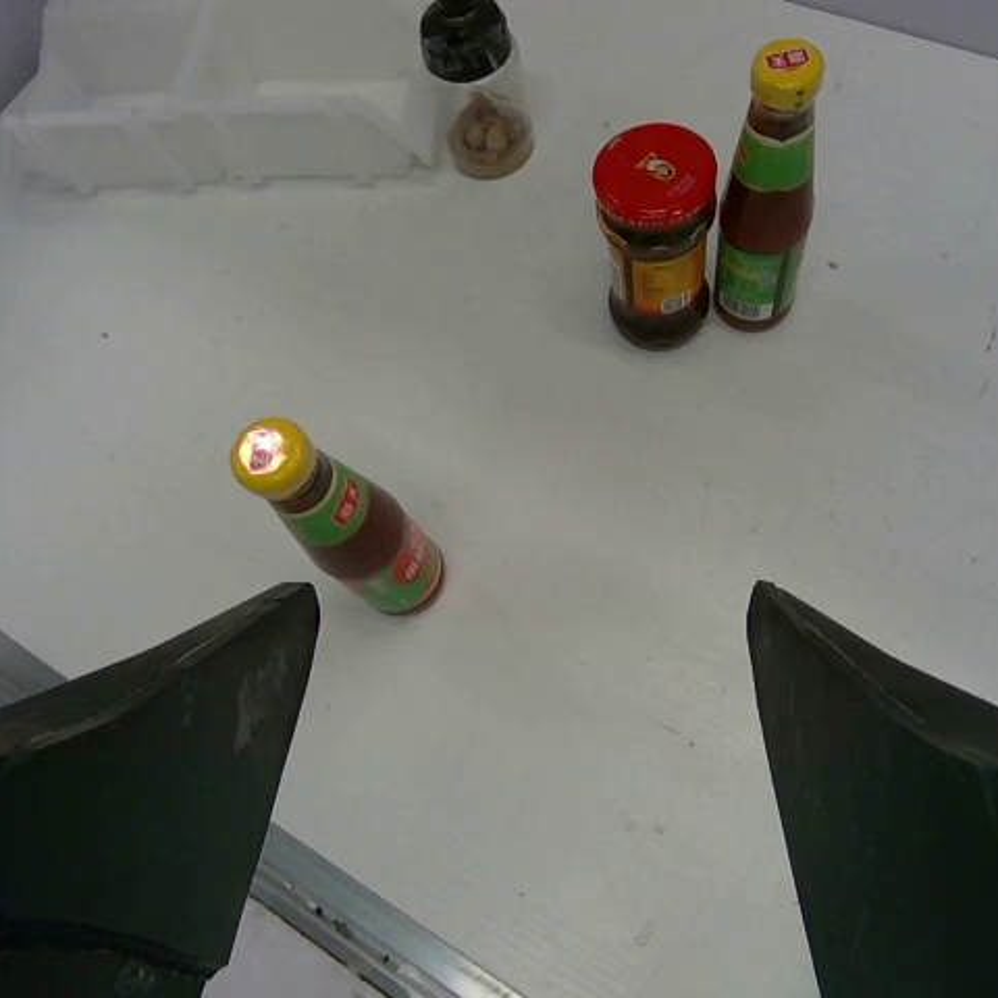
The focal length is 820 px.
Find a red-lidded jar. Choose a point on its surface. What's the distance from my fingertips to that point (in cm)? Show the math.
Where the fingertips would meet: at (529, 602), depth ≈ 14.9 cm
Red-lidded jar: at (653, 175), depth ≈ 42.5 cm
Forward = object depth - fingertip depth = 42.5 - 14.9 = 27.6 cm
Right of the fingertips ≈ 5.3 cm
Down from the fingertips ≈ -19.2 cm
Total distance = sqrt(forward^2 + right^2 + down^2) = sqrt(27.6^2 + 5.3^2 + (-19.2)^2) = 34.0 cm
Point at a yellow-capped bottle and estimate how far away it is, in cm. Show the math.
Pixel: (348, 524)
Edge pixels: (306, 548), (371, 483)
Size in the image = sqrt((371 - 306)^2 + (548 - 483)^2) = 92 px
True size ≈ 4.3 cm
Distance from the camera = focal length * true size / size in the image = 820 * 4.3 / 92 = 38.3 cm
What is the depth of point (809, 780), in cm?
11.4
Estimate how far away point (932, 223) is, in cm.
55.1
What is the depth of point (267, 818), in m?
0.128
